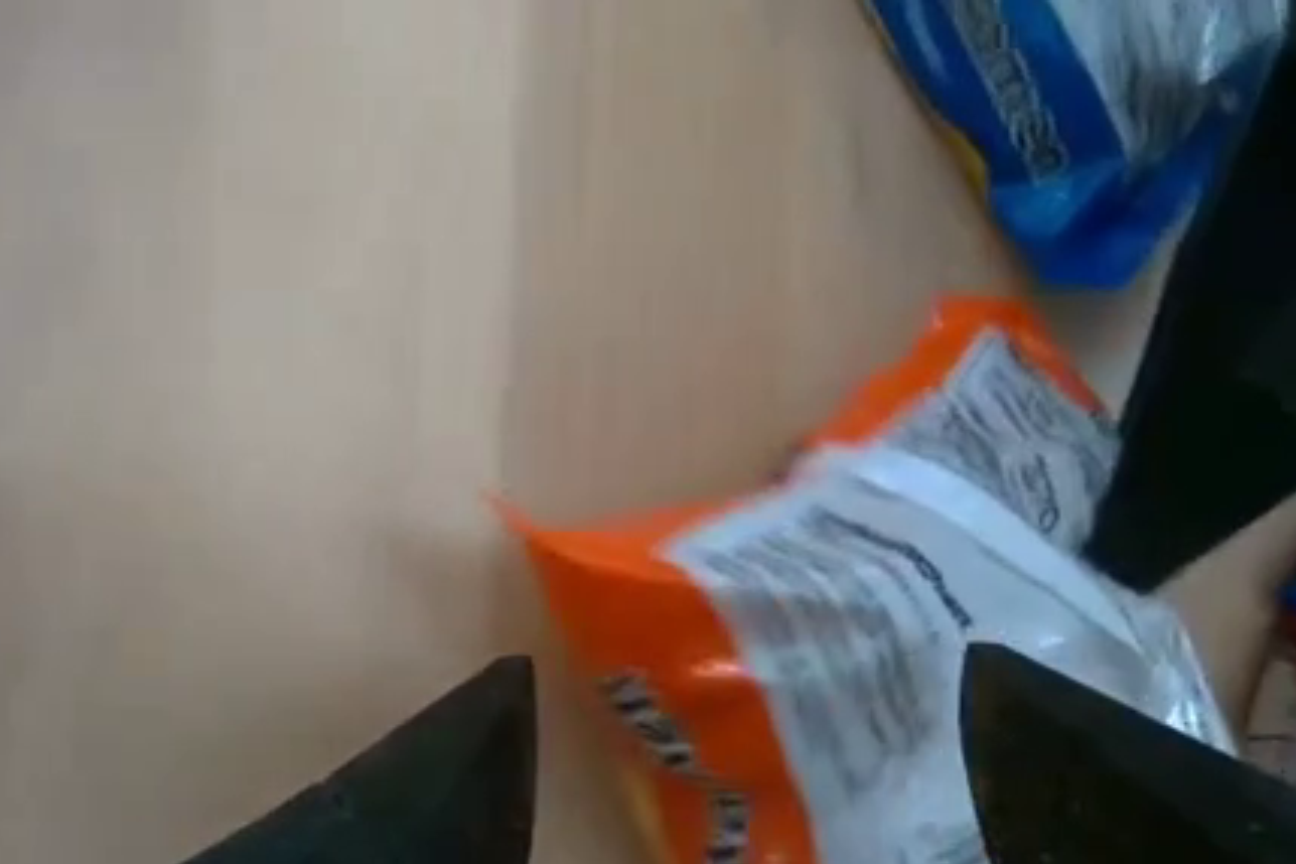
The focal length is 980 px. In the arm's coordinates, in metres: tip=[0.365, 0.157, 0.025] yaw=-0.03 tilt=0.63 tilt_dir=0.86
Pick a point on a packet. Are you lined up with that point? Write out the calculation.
Packet: pixel (862, 726)
Where the gripper would land if lowered straight down: (705, 701)
Gap right in the picture ≈ 0.022 m
Gap up in the picture ≈ -0.003 m
Picture right, in the arm's axes = (cos(yaw), sin(yaw)) = (cos(-0.03), sin(-0.03)) = (1.000, -0.030)
Picture up, in the arm's axes = (-sin(yaw), cos(yaw)) = (0.030, 1.000)
Move = gap right · picture right + gap up · picture up = 0.022 · (1.000, -0.030) + (-0.003) · (0.030, 1.000) = (0.022, -0.004) m
Goal = tip + move = (0.365, 0.157) + (0.022, -0.004) = (0.387, 0.153) m
Length of the move = √(0.022² + (-0.004)²) = 0.022 m
Lined up (within 0.02 m)? 0.022 ≥ 0.02, so no
